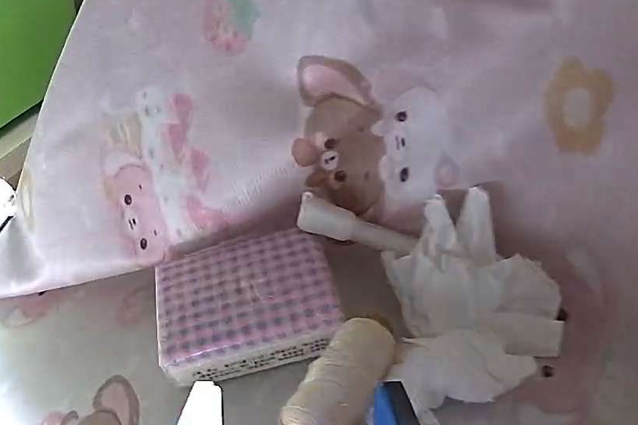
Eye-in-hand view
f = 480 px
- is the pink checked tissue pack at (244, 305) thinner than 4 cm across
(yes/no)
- no
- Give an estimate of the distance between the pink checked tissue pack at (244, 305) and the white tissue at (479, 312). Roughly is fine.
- The vector from the pink checked tissue pack at (244, 305) to the white tissue at (479, 312) has a length of 9 cm.
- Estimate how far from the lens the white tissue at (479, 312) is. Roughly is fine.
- Relative to the camera, the white tissue at (479, 312) sits at a depth of 17 cm.
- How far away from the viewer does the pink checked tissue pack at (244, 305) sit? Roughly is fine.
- Relative to the camera, the pink checked tissue pack at (244, 305) sits at a depth of 18 cm.
